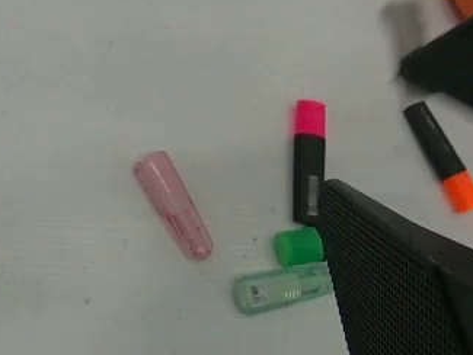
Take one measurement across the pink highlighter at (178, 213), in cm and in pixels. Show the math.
Physical span ≈ 8.6 cm
Endpoints: (146, 154), (203, 258)
Span in the image = √((203 - 146)² + (258 - 154)²) = 119 px
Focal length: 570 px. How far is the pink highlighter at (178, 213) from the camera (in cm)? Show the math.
Depth = focal length · physical span / span in the image = 570 · 8.6 / 119 = 41.2 cm
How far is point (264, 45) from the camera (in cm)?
50.5
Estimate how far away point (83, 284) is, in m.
0.381
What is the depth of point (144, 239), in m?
0.405
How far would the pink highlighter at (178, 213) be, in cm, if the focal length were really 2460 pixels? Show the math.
Depth = focal length · physical span / span in the image = 2460 · 8.6 / 119 = 177.8 cm
